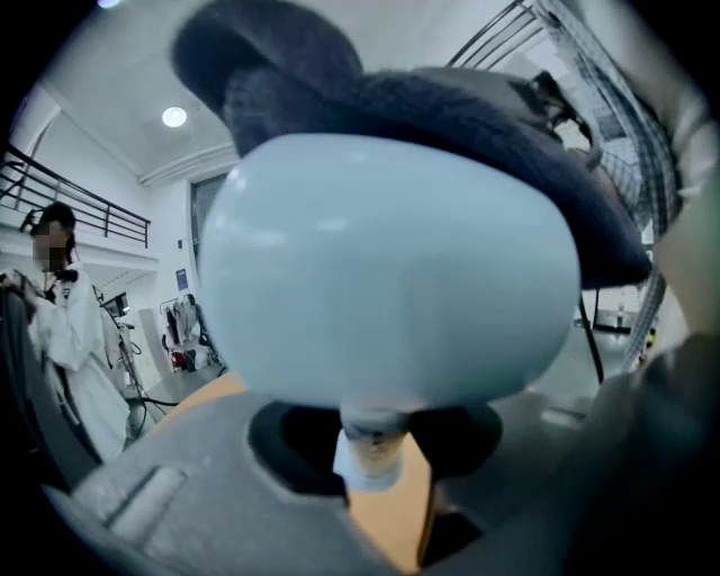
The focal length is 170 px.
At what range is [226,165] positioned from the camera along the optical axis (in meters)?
2.708

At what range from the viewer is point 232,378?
48.1 cm

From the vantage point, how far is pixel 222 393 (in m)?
0.383

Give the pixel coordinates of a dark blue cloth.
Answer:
(451, 102)

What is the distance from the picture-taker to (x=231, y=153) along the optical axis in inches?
102.17

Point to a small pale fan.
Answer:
[393,271]
